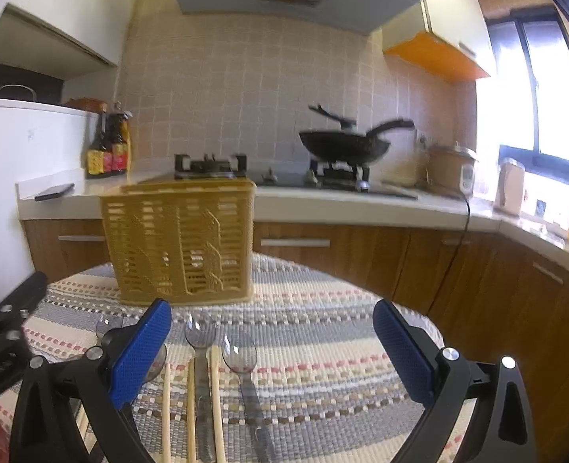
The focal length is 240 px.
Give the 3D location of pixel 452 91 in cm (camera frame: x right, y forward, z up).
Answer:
(102.3, 102.7, 84.2)

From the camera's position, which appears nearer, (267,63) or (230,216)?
(230,216)

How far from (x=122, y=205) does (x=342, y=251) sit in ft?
1.44

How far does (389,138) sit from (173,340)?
120.1 centimetres

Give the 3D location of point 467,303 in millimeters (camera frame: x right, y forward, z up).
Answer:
(707, 714, -270)

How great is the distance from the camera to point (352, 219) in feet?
1.60

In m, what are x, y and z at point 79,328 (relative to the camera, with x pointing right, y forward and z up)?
(-0.248, 0.199, -0.117)

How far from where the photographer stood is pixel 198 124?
897mm

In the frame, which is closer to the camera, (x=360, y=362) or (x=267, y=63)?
(x=360, y=362)

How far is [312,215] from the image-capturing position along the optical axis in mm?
469

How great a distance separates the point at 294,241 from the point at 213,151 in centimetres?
65.4

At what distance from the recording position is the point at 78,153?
23.01 inches

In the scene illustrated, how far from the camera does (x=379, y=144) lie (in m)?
0.66

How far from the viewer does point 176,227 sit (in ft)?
0.80

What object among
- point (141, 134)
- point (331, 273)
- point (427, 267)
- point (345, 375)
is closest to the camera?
point (345, 375)

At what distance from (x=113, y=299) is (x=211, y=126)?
32.89 inches

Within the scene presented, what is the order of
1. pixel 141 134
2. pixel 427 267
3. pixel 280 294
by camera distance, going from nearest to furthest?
pixel 280 294 < pixel 427 267 < pixel 141 134

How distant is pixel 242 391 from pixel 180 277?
15.1 centimetres

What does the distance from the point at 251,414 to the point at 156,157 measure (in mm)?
1019

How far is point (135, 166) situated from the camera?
2.920ft

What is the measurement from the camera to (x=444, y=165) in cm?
91.8

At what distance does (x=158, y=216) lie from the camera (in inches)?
9.28
